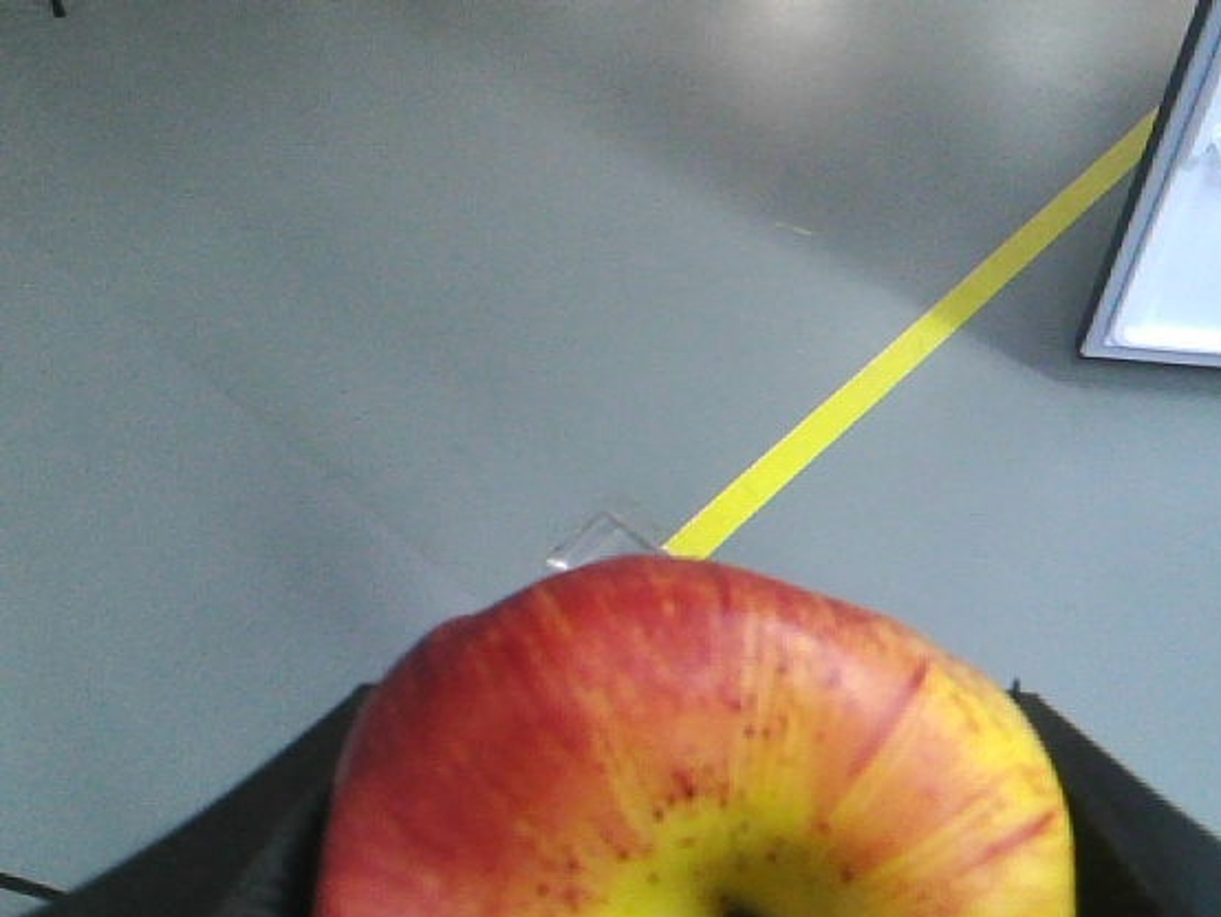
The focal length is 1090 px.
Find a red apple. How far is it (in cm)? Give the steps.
Position in the image: (668, 805)
Endpoints: (331, 807), (1063, 807)
Size in the image = 1063 - 331 = 732 px
Physical size ≈ 6.2 cm
Depth = focal length × physical size / size in the image = 1090 × 6.2 / 732 = 9.2 cm
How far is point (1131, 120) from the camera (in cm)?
199.1
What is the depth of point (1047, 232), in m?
1.788
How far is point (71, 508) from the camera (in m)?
1.440
